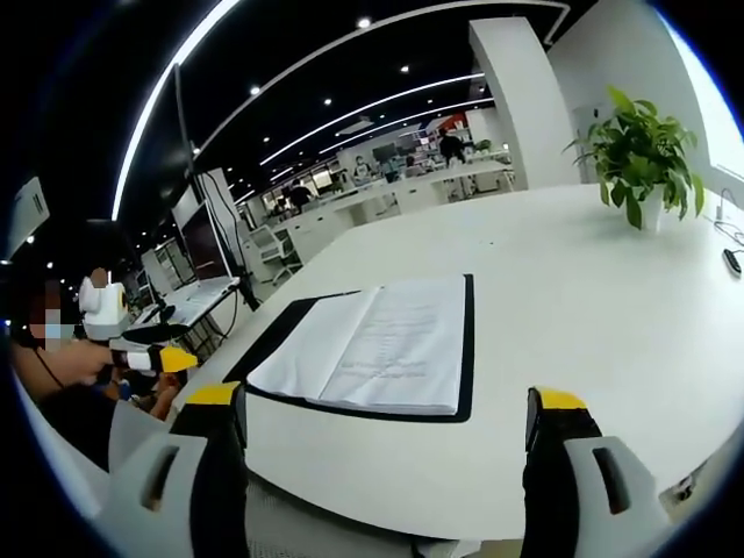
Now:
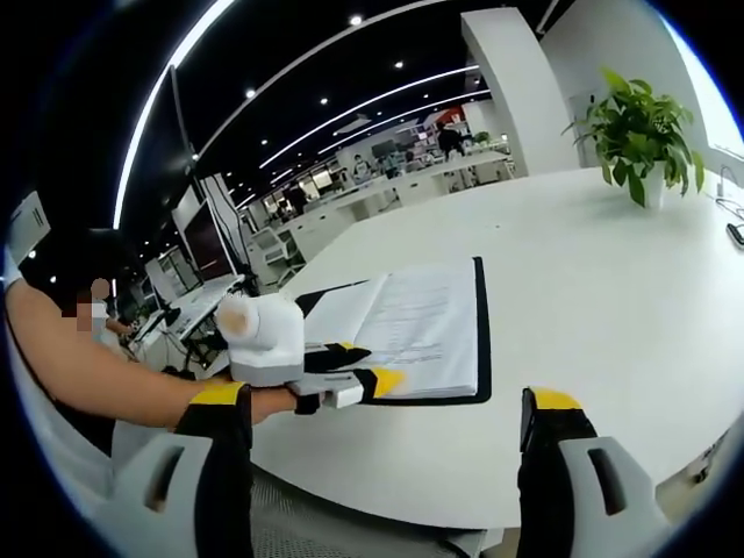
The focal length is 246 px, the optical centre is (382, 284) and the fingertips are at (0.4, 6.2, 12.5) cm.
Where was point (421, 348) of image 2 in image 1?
[407, 364]
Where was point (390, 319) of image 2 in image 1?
[378, 333]
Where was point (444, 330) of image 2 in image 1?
[430, 349]
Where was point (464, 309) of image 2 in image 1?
[451, 329]
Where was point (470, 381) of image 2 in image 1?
[450, 401]
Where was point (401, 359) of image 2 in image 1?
[387, 374]
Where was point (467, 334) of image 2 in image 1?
[452, 354]
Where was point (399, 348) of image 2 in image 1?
[386, 362]
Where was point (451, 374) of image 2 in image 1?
[433, 393]
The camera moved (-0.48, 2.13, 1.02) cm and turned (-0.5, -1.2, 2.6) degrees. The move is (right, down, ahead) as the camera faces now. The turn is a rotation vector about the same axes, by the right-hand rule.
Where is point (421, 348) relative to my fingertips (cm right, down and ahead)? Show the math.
Same point in image 1: (407, 364)
Lens distortion: too large to triangulate
Depth ≈ 30.0 cm
Right of the camera ≈ 4.9 cm
Down from the camera ≈ 8.0 cm
From the fingertips = (right, down, depth) - fingertips = (4.9, 8.0, 30.0) - (0.4, 6.2, 12.5) = (4.5, 1.8, 17.5) cm
Would the fingertips close on that exact spot? no
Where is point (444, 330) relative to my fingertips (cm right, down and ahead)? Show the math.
Same point in image 1: (430, 349)
Lens distortion: small
With the camera's turn undone = (430, 349) rotated by (0.5, 1.2, -2.6) degrees = (438, 345)
Shift in y = 345 - 330 = 15 px
Pixels from centre = 345 - 284 = 61 px
Depth = (focal length · move down - pixels from centre · move ahead) / shift = (246 · 2.13 - 61 · 1.02) / 15 = (523.98 - 62.22) / 15 = 461.76 / 15 = 30.8 cm
Right of the camera ≈ 8.1 cm
Down from the camera ≈ 6.0 cm
From the fingertips = (right, down, depth) - fingertips = (8.1, 6.0, 30.8) - (0.4, 6.2, 12.5) = (7.7, -0.2, 18.3) cm
Would the fingertips close on that exact spot? no
